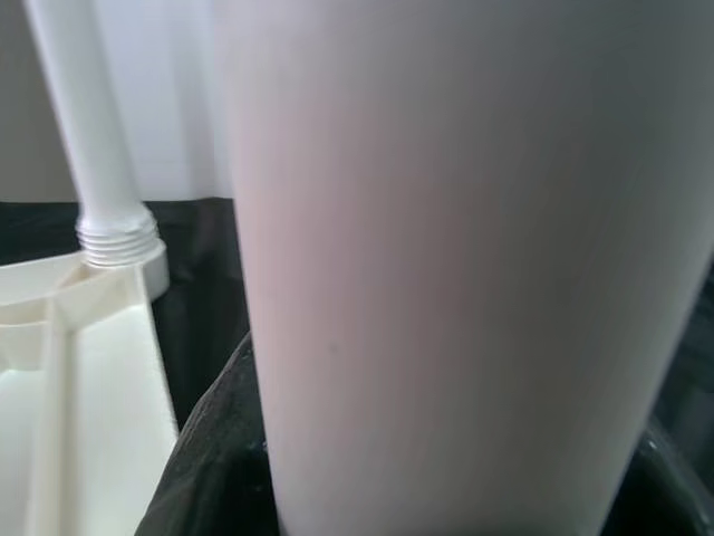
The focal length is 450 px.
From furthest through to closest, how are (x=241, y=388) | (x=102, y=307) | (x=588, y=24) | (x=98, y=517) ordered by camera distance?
(x=102, y=307)
(x=98, y=517)
(x=241, y=388)
(x=588, y=24)

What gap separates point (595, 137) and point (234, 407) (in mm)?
53

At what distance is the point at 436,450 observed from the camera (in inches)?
2.14

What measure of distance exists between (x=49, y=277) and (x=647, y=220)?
397 millimetres

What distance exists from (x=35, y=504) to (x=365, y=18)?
25.8 cm

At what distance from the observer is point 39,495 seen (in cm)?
20.9

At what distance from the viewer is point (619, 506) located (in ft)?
0.204

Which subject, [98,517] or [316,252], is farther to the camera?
[98,517]

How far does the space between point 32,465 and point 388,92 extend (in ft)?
0.892

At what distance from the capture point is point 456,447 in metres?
0.054

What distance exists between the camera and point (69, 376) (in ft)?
0.911

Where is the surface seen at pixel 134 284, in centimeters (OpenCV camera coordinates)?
(-17.4, 1.8, 35.2)

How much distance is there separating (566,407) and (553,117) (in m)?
0.033

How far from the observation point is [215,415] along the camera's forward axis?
60 mm

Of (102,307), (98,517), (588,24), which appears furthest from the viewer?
(102,307)

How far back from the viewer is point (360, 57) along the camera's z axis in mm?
42

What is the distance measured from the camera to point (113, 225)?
339 millimetres

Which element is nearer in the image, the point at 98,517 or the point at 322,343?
the point at 322,343

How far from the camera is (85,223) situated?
1.109 feet

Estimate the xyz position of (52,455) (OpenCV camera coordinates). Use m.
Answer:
(-0.155, 0.099, 0.229)

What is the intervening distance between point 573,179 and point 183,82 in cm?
48.2

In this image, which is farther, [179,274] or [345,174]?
[179,274]

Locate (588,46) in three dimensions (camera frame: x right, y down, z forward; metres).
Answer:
(0.020, -0.019, 0.040)
